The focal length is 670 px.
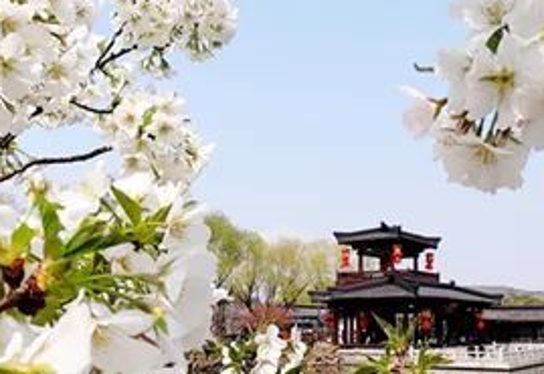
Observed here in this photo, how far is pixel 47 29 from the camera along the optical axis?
7.47 ft

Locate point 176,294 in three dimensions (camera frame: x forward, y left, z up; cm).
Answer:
(84, 12, -14)

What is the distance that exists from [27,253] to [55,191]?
0.26m

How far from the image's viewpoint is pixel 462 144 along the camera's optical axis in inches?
39.9

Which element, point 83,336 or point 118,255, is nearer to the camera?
point 83,336

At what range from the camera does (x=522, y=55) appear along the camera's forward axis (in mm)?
881

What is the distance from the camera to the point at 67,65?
9.64ft

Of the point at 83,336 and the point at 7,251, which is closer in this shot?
the point at 83,336

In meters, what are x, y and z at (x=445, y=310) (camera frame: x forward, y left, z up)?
(33.74, -9.12, -6.46)

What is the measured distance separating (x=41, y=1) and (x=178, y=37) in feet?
8.69

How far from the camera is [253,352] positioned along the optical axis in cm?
220

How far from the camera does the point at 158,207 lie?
101cm

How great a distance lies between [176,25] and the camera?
4.90 meters

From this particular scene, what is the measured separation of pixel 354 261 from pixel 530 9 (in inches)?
1642

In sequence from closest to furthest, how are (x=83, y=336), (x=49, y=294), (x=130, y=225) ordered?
(x=83, y=336), (x=49, y=294), (x=130, y=225)

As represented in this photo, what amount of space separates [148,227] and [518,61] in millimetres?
543

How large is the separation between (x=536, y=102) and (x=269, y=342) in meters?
1.32

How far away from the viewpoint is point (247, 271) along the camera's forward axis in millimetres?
43608

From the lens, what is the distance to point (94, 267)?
93cm

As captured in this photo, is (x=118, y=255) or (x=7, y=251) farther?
(x=118, y=255)

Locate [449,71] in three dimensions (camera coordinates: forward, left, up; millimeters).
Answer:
(926, -248, 157)

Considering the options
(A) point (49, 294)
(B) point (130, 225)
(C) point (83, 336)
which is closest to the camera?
(C) point (83, 336)

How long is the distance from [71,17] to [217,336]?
4.86ft
